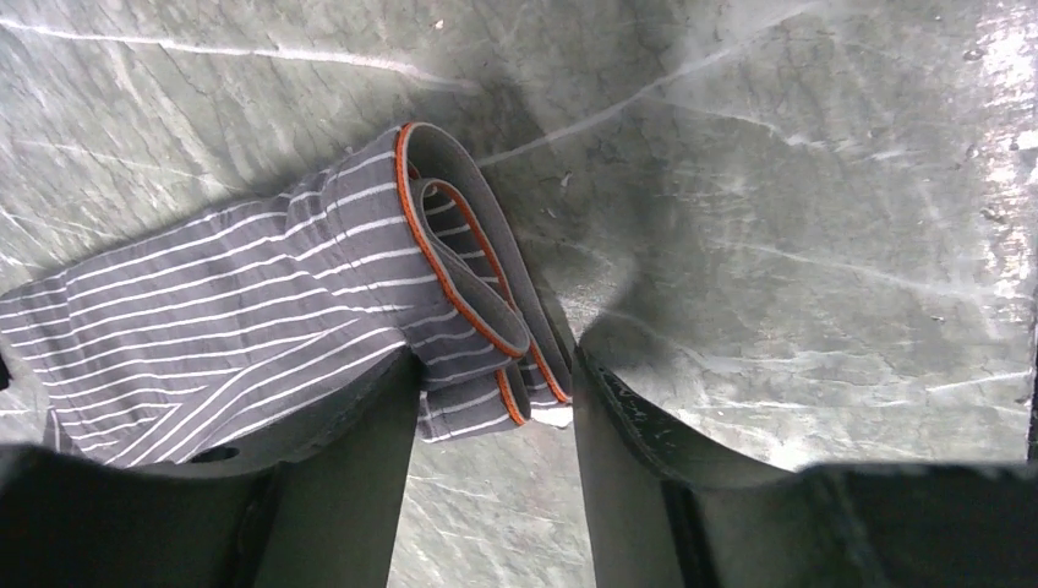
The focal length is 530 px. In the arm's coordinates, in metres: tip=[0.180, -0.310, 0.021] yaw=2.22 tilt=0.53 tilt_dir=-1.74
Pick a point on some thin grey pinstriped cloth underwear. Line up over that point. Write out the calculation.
Thin grey pinstriped cloth underwear: at (218, 324)
Going straight down, the gripper lands at: (496, 359)
Offset right in the image ≈ -0.103 m
Offset up in the image ≈ -0.010 m, ignoring height (the point only appears above the landing spot because of the viewpoint)
Image right, in the arm's axes = (cos(yaw), sin(yaw)) = (cos(2.22), sin(2.22)) = (-0.605, 0.797)
Image up, in the arm's axes = (-sin(yaw), cos(yaw)) = (-0.797, -0.605)
Move = offset right × image right + offset up × image up = -0.103 × (-0.605, 0.797) + (-0.010) × (-0.797, -0.605) = (0.070, -0.076) m
New position = tip + move = (0.180, -0.310) + (0.070, -0.076) = (0.250, -0.386) m
Distance to move = √(0.070² + (-0.076)²) = 0.103 m
Lined up before the move (within 0.02 m)? 0.103 ≥ 0.02, so no
